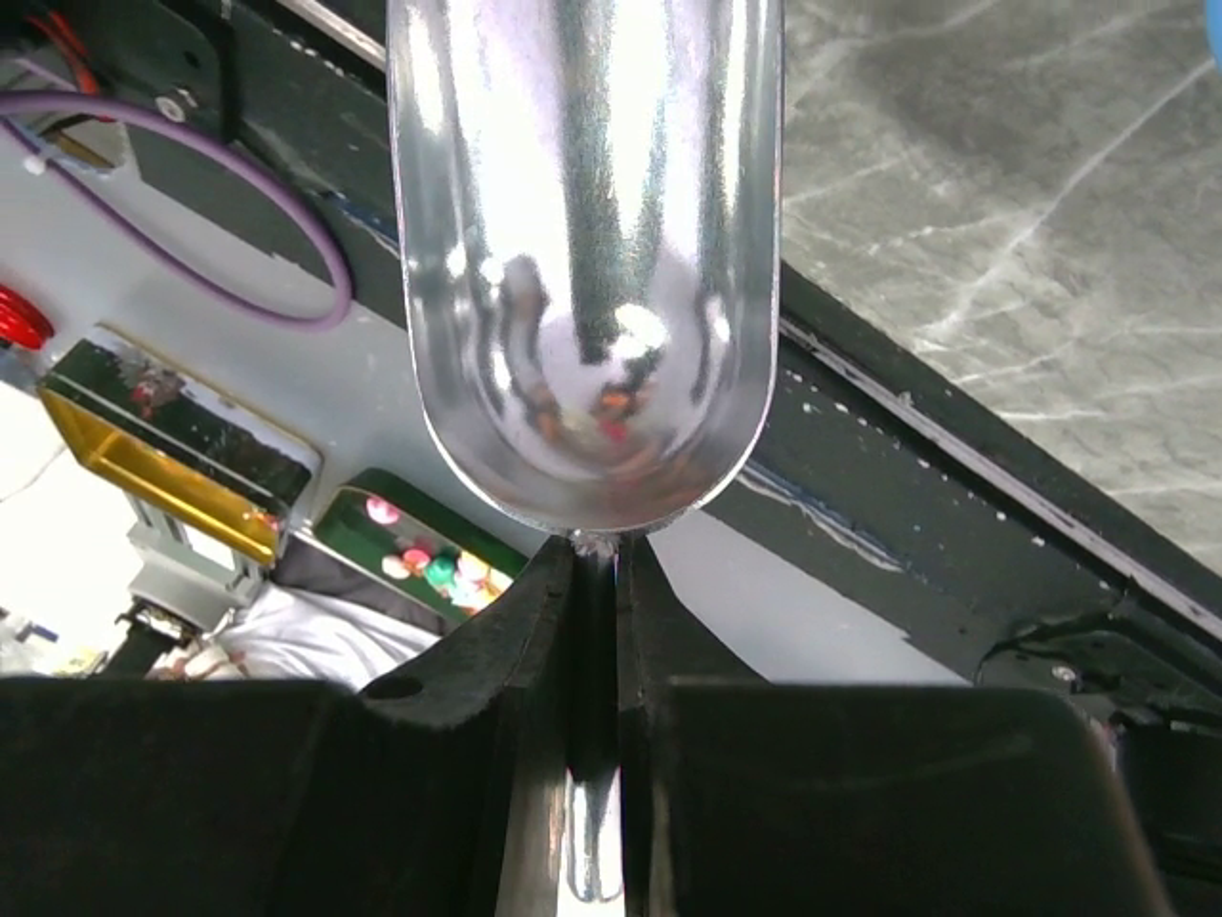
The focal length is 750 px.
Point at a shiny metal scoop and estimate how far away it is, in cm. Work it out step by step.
Position in the image: (587, 144)
Endpoints: (403, 266), (776, 266)
Span in pixels = 776 − 403 = 373 px
Actual span ≈ 5.8 cm
Depth = focal length × actual span / span in pixels = 750 × 5.8 / 373 = 11.7 cm
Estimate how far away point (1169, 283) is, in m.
0.20
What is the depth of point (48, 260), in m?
0.45
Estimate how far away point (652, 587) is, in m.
0.11
